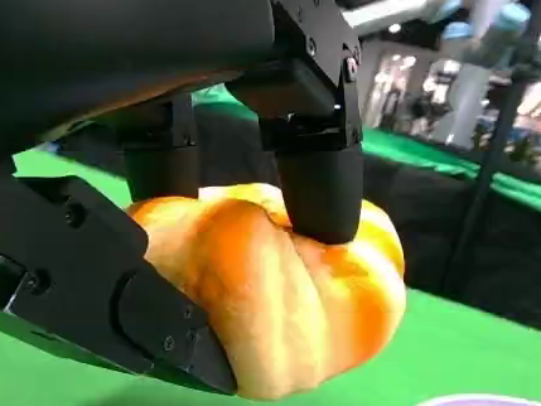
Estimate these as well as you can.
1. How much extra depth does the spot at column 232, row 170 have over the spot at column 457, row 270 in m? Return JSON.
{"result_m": 0.145}
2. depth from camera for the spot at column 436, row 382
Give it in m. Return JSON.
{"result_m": 0.272}
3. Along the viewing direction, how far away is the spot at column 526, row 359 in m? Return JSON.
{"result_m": 0.336}
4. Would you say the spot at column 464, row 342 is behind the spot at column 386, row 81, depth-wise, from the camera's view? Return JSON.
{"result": false}
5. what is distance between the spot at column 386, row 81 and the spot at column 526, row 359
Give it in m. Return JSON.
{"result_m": 4.999}
